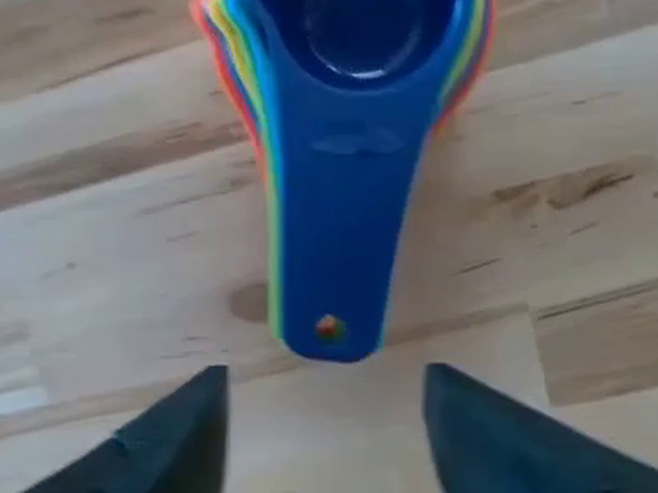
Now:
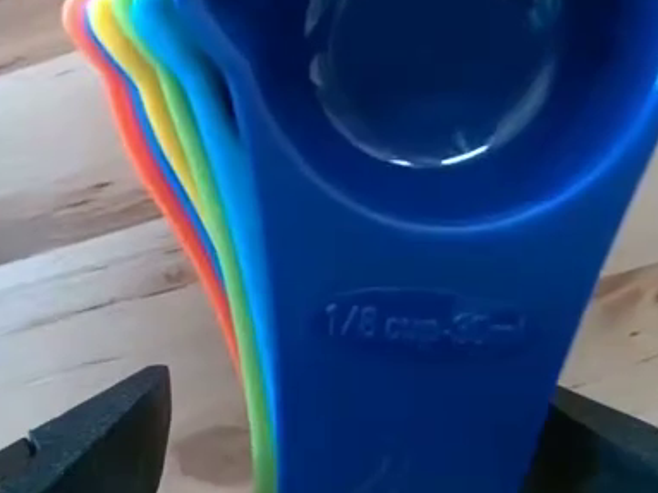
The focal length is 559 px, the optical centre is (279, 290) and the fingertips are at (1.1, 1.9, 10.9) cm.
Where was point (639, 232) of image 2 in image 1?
[533, 155]
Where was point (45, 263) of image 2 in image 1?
[156, 173]
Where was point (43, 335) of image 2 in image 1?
[151, 219]
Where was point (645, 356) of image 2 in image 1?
[542, 241]
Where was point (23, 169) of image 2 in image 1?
[147, 114]
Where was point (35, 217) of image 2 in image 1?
[153, 144]
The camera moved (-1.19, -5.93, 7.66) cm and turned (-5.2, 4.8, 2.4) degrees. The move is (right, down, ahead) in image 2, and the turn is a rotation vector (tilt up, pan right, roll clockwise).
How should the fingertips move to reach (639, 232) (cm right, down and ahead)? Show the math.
Same point in image 1: (533, 155)
Lens distortion: small
Corrected for the turn = (533, 155) rotated by (5.2, -4.8, -2.4) degrees = (478, 96)
Parallax in x = 478 - 639 = -161 px
Pixels from centre = 478 - 279 = 199 px
Depth = (focal length × move right - pixels from centre × move ahead) / parallax = (559 × (-1.19) - 199 × 7.66) / (-161) = (-665.21 - 1524.34) / (-161) = -2189.55 / (-161) = 13.6 cm
Right of the camera = (x - centre x) × depth / focal length = (639 - 279) × 13.6 / 559 = 8.8 cm
Down from the camera = (y - centre y) × depth / focal length = (232 - 290) × 13.6 / 559 = -1.4 cm
Offset = (right, down, depth) - fingertips = (8.8, -1.4, 13.6) - (1.1, 1.9, 10.9) = (7.7, -3.3, 2.7) cm
Between the fingers? no
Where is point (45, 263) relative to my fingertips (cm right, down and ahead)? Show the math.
Same point in image 1: (156, 173)
Lens distortion: small
Corrected for the turn = (156, 173) rotated by (5.2, -4.8, -2.4) degrees = (96, 122)
Parallax in y = 122 - 263 = -141 px
Pixels from centre = 122 - 290 = -168 px
Depth = (focal length × move down - pixels from centre × move ahead) / parallax = (559 × (-5.93) - (-168) × 7.66) / (-141) = (-3314.87 - (-1286.88)) / (-141) = -2027.99 / (-141) = 14.4 cm
Right of the camera = (x - centre x) × depth / focal length = (45 - 279) × 14.4 / 559 = -6.0 cm
Down from the camera = (y - centre y) × depth / focal length = (263 - 290) × 14.4 / 559 = -0.7 cm
Offset = (right, down, depth) - fingertips = (-6.0, -0.7, 14.4) - (1.1, 1.9, 10.9) = (-7.1, -2.6, 3.5) cm
Between the fingers? no
